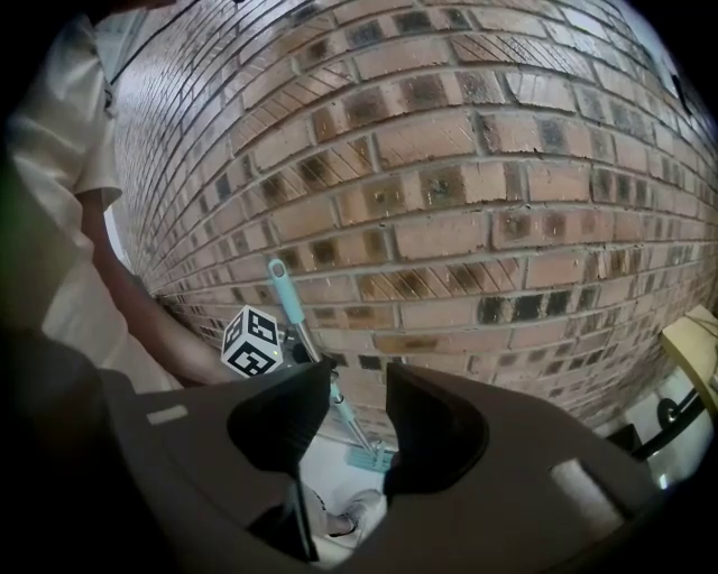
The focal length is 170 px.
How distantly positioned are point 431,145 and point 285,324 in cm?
42.4

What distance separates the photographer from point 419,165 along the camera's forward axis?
0.168 m

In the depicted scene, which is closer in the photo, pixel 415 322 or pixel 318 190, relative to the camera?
pixel 318 190

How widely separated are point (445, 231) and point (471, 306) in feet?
0.395

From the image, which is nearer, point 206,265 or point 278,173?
point 278,173

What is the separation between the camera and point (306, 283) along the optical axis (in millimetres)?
296

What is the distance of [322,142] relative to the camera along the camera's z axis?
18.3 cm

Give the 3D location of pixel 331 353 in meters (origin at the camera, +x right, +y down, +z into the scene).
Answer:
(-0.065, 0.166, 0.368)

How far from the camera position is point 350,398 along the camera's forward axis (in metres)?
0.452

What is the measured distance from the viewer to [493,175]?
0.145 meters

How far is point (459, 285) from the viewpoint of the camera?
21.6 cm

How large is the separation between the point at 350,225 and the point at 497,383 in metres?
0.437

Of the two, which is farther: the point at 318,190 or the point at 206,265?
the point at 206,265

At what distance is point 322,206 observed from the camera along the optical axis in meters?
0.225

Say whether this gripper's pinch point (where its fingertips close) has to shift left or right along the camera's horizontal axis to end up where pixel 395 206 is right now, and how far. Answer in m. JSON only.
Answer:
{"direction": "right", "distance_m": 0.051}

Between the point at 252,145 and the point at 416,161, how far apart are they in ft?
0.852

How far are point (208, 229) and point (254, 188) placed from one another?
0.688ft

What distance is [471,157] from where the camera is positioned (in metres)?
0.145

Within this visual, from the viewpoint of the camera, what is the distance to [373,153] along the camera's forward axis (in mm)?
175

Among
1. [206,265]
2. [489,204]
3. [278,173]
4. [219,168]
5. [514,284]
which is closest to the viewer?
[489,204]

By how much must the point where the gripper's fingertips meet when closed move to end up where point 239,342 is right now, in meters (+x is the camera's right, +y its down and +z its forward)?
(-0.147, 0.025, 0.077)

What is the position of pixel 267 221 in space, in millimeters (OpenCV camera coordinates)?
(-159, -104, 262)

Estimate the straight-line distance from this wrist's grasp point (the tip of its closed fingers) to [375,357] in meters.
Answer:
0.251

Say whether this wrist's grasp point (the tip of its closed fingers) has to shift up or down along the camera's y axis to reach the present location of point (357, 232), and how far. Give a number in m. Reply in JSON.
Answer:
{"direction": "up", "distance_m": 0.121}

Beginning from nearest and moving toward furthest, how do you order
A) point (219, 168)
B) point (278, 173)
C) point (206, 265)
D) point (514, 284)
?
point (514, 284)
point (278, 173)
point (219, 168)
point (206, 265)

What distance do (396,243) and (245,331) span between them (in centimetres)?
23.1

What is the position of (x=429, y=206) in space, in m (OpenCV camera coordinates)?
(0.084, -0.090, 0.186)
